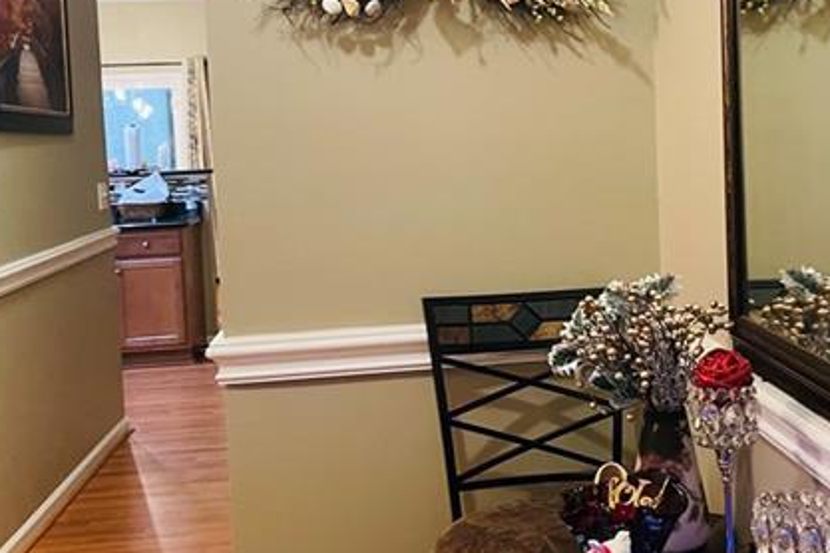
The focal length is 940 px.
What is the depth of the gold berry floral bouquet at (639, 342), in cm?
142.8
